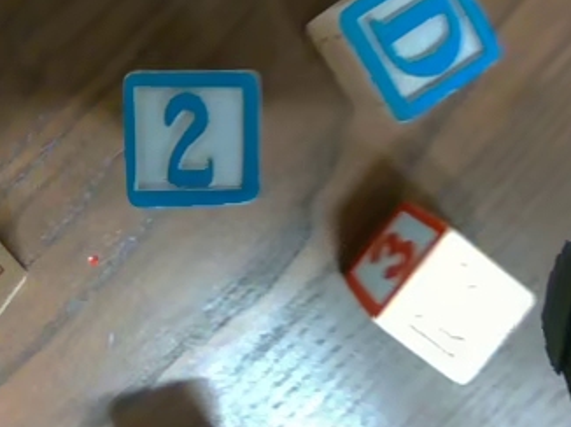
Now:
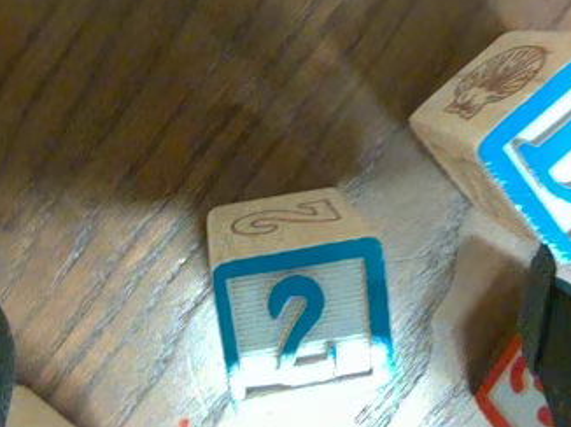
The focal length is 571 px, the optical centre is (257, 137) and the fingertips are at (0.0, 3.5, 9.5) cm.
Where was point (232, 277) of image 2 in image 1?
[139, 85]
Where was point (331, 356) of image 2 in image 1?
[210, 167]
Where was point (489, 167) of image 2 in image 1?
[347, 35]
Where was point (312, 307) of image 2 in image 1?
[198, 122]
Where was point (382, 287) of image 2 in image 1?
[254, 116]
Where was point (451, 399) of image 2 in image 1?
[324, 276]
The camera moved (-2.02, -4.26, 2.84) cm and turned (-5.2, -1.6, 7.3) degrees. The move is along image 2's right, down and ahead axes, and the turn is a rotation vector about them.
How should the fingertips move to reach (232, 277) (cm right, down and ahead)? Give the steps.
In image 1: (139, 85)
Lens distortion: small
Corrected for the turn = (139, 85) rotated by (5.2, 1.6, -7.3) degrees = (145, 47)
Shift in y = 47 - 277 = -230 px
Pixels from centre = 47 - 137 = -90 px
Depth = (focal length * move down - pixels from centre * move ahead) / shift = (571 * (-4.26) - (-90) * 2.84) / (-230) = (-2432.46 - (-255.6)) / (-230) = -2176.86 / (-230) = 9.5 cm
Right of the camera = (x - centre x) * depth / focal length = (232 - 257) * 9.5 / 571 = -0.4 cm
Down from the camera = (y - centre y) * depth / focal length = (277 - 137) * 9.5 / 571 = 2.3 cm
Offset = (right, down, depth) - fingertips = (-0.4, 2.3, 9.5) - (0.0, 3.5, 9.5) = (-0.4, -1.2, 0.0) cm
Would the fingertips close on that exact spot? maybe
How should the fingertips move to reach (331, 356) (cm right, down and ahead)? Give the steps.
In image 1: (210, 167)
Lens distortion: small
Corrected for the turn = (210, 167) rotated by (5.2, 1.6, -7.3) degrees = (227, 120)
Shift in y = 120 - 356 = -236 px
Pixels from centre = 120 - 137 = -17 px
Depth = (focal length * move down - pixels from centre * move ahead) / shift = (571 * (-4.26) - (-17) * 2.84) / (-236) = (-2432.46 - (-48.28)) / (-236) = -2384.18 / (-236) = 10.1 cm
Right of the camera = (x - centre x) * depth / focal length = (331 - 257) * 10.1 / 571 = 1.3 cm
Down from the camera = (y - centre y) * depth / focal length = (356 - 137) * 10.1 / 571 = 3.9 cm
Offset = (right, down, depth) - fingertips = (1.3, 3.9, 10.1) - (0.0, 3.5, 9.5) = (1.3, 0.4, 0.6) cm
Would the fingertips close on that exact spot? yes
